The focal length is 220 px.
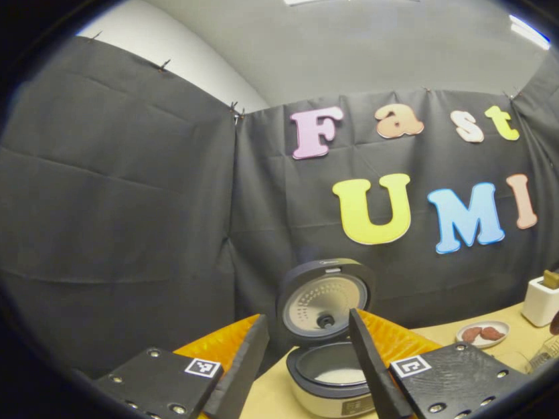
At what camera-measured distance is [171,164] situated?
84.4cm

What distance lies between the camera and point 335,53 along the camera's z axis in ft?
5.71

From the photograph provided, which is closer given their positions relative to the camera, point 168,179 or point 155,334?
point 155,334

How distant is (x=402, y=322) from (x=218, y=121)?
5.080 feet

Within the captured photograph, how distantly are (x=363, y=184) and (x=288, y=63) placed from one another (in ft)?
7.21

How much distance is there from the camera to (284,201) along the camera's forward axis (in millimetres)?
1018

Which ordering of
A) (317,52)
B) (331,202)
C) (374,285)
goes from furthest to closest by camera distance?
1. (317,52)
2. (331,202)
3. (374,285)

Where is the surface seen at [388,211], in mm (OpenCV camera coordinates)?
(469, 9, 836)

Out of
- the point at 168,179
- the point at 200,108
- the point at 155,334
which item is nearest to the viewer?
the point at 155,334

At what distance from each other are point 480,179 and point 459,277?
542 millimetres

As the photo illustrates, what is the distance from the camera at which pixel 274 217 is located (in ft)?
3.33

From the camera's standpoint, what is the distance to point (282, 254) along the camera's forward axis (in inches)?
37.22

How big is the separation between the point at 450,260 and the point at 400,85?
8.644 feet

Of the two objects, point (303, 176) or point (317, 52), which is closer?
point (303, 176)

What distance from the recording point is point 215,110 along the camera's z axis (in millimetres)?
1148

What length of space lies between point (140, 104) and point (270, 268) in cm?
104.8

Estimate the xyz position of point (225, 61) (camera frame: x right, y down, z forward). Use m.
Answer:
(-0.707, -1.949, 1.894)

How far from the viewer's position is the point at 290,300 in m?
0.42

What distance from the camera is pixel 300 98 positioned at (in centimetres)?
275.5

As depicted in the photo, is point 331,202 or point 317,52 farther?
point 317,52

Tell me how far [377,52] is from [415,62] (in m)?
0.49

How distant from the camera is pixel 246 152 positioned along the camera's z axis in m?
1.18

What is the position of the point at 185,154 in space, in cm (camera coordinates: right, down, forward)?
(-45.5, -28.8, 91.8)
